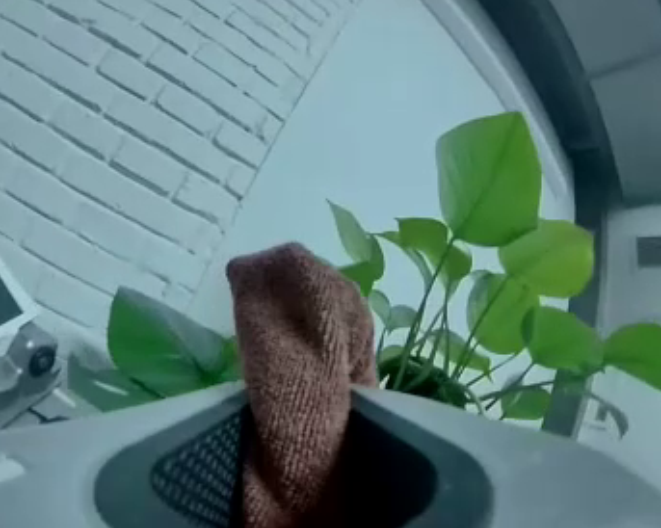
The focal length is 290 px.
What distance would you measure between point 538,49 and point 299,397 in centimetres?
243.9

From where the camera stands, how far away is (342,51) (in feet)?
2.124

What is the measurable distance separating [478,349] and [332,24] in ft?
2.715

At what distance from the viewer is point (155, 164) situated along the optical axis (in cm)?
42.2

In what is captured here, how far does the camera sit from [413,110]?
806mm

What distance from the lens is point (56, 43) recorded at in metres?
0.291

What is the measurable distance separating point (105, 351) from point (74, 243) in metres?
0.181

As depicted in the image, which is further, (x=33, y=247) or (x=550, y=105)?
(x=550, y=105)

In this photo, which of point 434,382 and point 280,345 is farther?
point 434,382

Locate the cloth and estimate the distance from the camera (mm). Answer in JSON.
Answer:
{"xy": [295, 332], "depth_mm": 90}

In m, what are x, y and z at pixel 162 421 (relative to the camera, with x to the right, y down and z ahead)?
(-0.041, 0.041, 0.063)

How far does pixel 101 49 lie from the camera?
0.340 m

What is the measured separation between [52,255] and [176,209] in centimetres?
21.6

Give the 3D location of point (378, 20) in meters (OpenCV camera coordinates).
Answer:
(0.171, -0.761, 0.734)

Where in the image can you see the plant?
(509,245)

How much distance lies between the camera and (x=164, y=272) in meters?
0.442

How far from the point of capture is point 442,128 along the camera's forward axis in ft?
2.932

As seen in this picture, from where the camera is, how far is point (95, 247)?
14.76 inches
